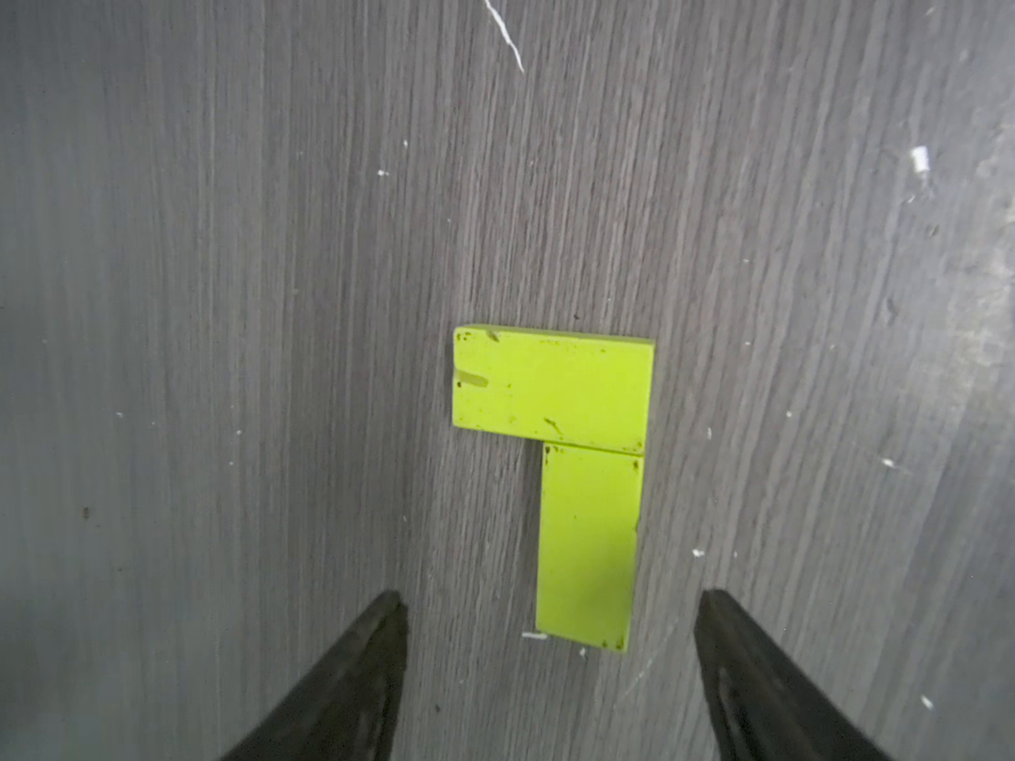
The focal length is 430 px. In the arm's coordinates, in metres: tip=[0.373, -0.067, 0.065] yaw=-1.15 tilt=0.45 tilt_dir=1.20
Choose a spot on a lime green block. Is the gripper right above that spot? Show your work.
Lime green block: pixel (548, 385)
Going straight down, the gripper lands at: (587, 530)
Offset right in the image ≈ -0.012 m
Offset up in the image ≈ 0.042 m
Image right, in the arm's axes = (cos(yaw), sin(yaw)) = (cos(-1.15), sin(-1.15)) = (0.408, -0.913)
Image up, in the arm's axes = (-sin(yaw), cos(yaw)) = (0.913, 0.408)
Move = offset right · image right + offset up · image up = -0.012 · (0.408, -0.913) + 0.042 · (0.913, 0.408) = (0.033, 0.028) m
Target = tip + move = (0.373, -0.067) + (0.033, 0.028) = (0.406, -0.039) m
Distance to move = √(0.033² + 0.028²) = 0.043 m
Lined up (within 0.02 m)? 0.043 ≥ 0.02, so no
